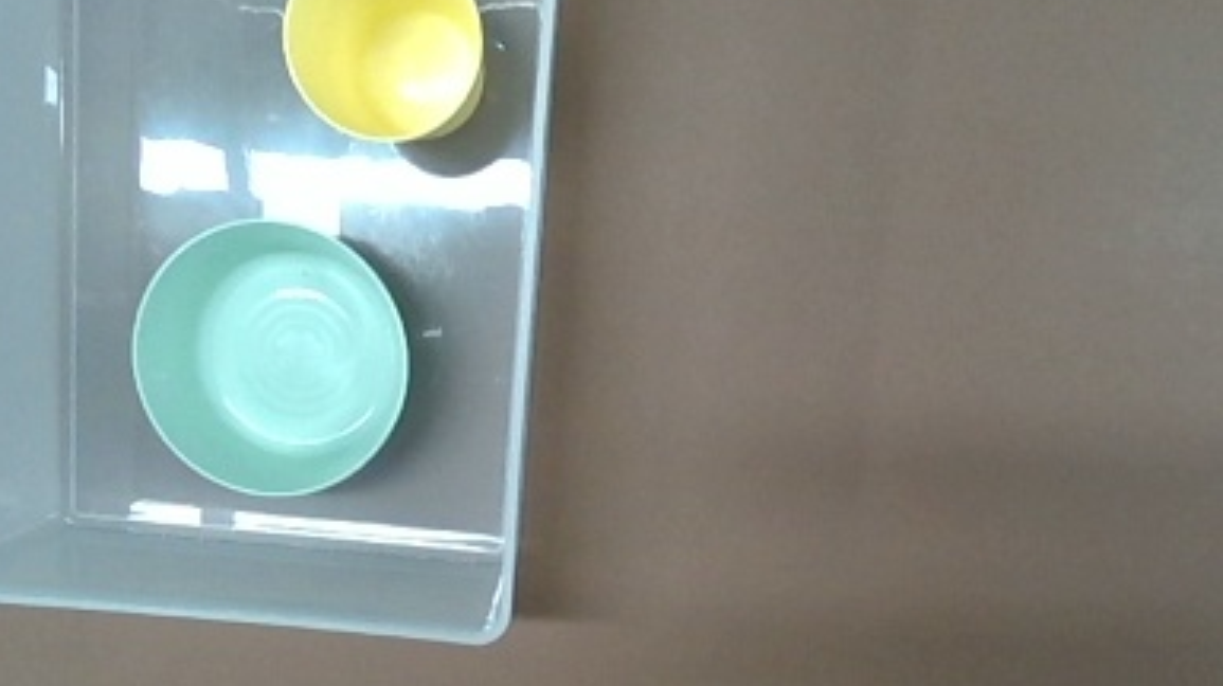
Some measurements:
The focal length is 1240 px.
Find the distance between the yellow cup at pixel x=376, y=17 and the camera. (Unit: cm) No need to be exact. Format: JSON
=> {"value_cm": 53}
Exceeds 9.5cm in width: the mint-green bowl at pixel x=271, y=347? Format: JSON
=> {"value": true}
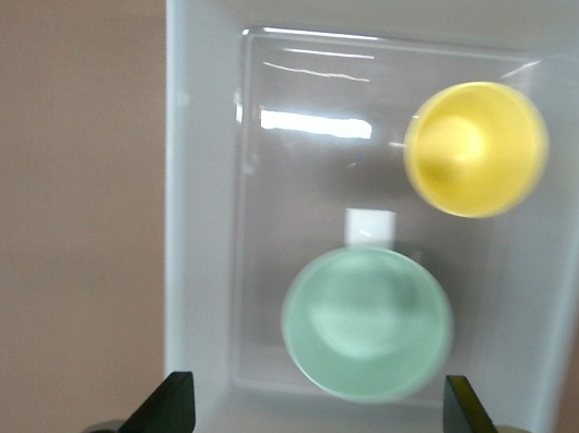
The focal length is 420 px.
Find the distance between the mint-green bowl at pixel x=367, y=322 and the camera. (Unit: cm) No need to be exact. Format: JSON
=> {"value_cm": 35}
